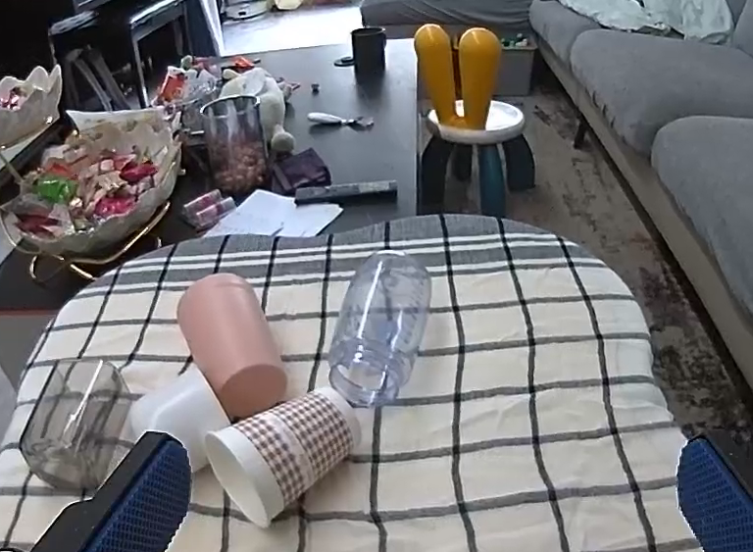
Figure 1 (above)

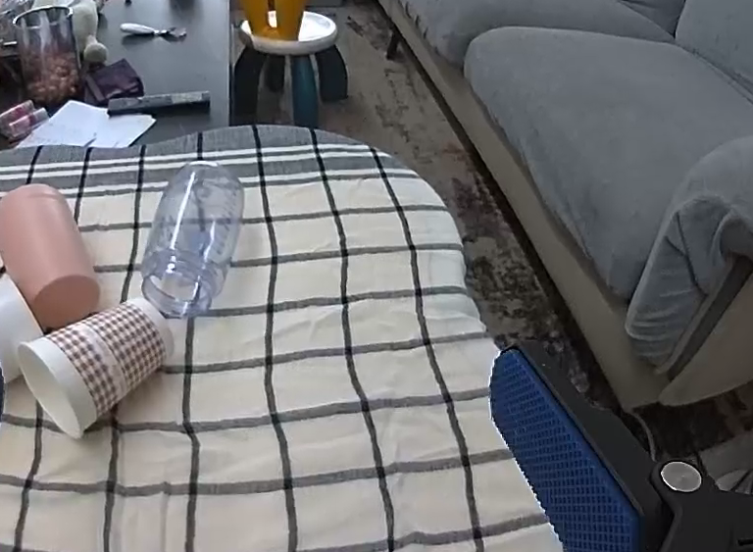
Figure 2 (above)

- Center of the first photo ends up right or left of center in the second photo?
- Left
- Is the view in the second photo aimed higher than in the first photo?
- No
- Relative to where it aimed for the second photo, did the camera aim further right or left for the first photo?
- Left
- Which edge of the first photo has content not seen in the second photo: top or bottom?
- Top
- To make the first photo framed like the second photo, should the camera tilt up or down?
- Down
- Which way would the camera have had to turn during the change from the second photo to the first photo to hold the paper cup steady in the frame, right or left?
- Right
